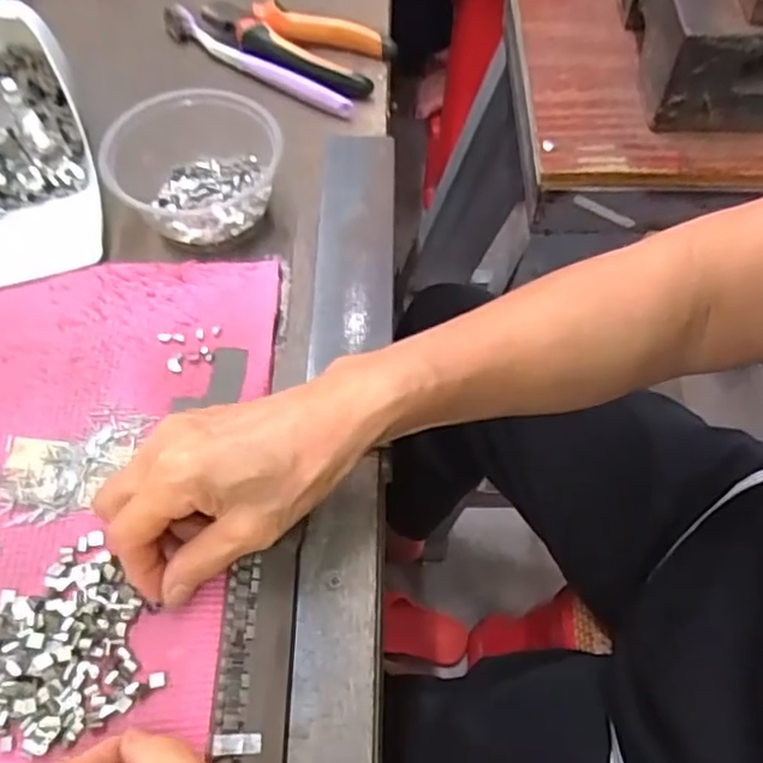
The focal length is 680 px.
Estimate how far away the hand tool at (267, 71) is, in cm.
51.4
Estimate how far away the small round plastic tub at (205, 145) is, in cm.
43.3
